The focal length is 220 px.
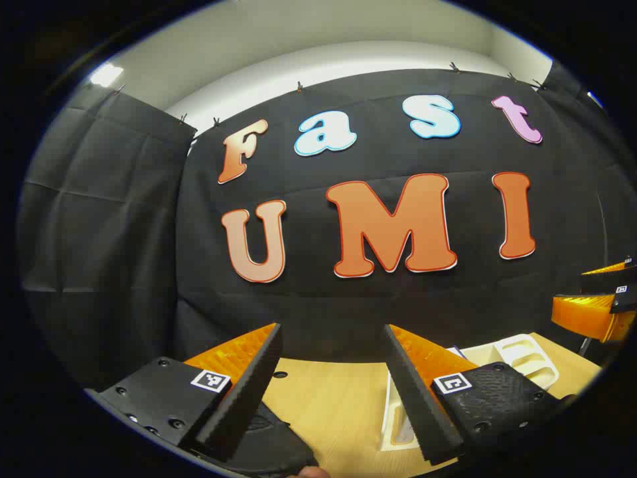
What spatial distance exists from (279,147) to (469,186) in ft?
2.41

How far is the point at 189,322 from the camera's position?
87.0 centimetres

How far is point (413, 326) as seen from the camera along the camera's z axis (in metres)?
0.63

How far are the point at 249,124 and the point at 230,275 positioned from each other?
0.81m

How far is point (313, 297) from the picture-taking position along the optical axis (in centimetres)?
73.4

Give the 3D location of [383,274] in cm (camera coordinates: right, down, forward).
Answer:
(20.7, 12.9, 65.0)

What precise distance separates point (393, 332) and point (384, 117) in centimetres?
80.9

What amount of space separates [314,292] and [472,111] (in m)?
1.01

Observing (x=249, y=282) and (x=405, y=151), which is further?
(x=249, y=282)

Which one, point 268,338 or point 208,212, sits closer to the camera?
point 268,338

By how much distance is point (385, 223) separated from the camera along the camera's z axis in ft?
2.10

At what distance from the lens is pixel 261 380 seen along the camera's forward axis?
93mm

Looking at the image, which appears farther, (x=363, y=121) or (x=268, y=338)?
(x=363, y=121)

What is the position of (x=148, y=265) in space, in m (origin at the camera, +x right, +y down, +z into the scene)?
(-0.815, 0.138, 0.770)

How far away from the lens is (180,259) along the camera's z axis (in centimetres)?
94.2

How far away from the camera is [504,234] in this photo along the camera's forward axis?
0.49m

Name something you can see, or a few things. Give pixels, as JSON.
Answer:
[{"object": "pale wooden table", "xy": [332, 405]}, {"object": "white slotted plastic bookshelf", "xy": [521, 355]}, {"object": "schoolbag", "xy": [269, 441]}]

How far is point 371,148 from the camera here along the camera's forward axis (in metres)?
0.66
